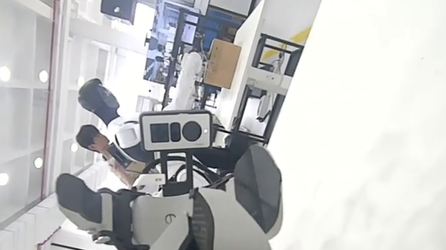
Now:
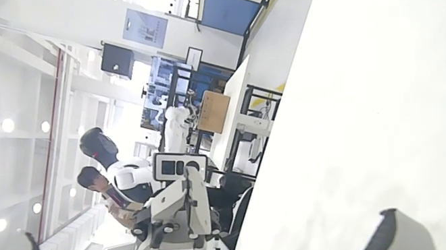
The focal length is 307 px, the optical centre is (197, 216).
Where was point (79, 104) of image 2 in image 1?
[78, 52]
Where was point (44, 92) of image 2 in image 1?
[41, 37]
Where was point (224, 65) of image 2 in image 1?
[235, 10]
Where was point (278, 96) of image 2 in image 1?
[293, 47]
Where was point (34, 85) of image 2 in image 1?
[29, 29]
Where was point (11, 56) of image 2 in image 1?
out of view
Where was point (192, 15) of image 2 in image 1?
out of view
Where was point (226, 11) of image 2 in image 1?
out of view
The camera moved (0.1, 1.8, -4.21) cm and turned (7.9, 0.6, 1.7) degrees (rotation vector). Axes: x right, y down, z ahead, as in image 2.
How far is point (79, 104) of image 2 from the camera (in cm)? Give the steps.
Match in image 1: (78, 52)
Lens distortion: small
Corrected for the turn = (78, 52) rotated by (-7.9, -0.6, -1.7) degrees = (78, 106)
Shift in y = 106 - 104 = 2 px, too small to triangulate
Depth ≈ 546.6 cm
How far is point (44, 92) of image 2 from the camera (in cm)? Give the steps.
Match in image 1: (41, 37)
Lens distortion: small
Corrected for the turn = (41, 37) rotated by (-7.9, -0.6, -1.7) degrees = (43, 93)
Shift in x = 43 - 44 = -1 px, too small to triangulate
Depth ≈ 494.5 cm
